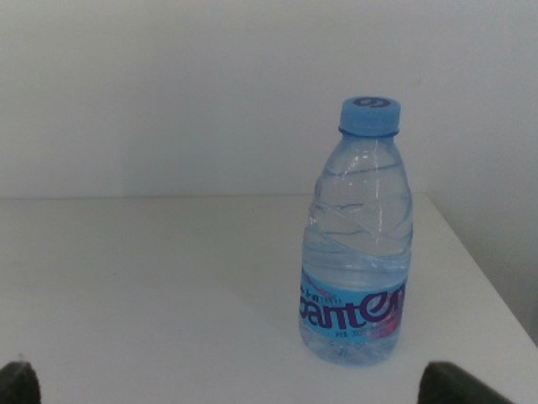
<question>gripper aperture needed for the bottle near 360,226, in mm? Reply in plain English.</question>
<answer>A grasp on the bottle near 360,226 requires a jaw opening of about 64 mm.</answer>
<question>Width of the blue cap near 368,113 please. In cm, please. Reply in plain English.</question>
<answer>Edge to edge, the blue cap near 368,113 spans 3.0 cm.</answer>
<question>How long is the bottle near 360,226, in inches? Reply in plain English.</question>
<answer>Based on the photo, the length of the bottle near 360,226 is estimated at 6.5 in.</answer>
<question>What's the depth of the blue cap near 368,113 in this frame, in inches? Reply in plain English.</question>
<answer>In this image, the depth of the blue cap near 368,113 is roughly 13.2 in.</answer>
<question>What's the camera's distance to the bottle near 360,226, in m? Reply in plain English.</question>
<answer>The bottle near 360,226 lies at roughly 0.361 m from the camera.</answer>
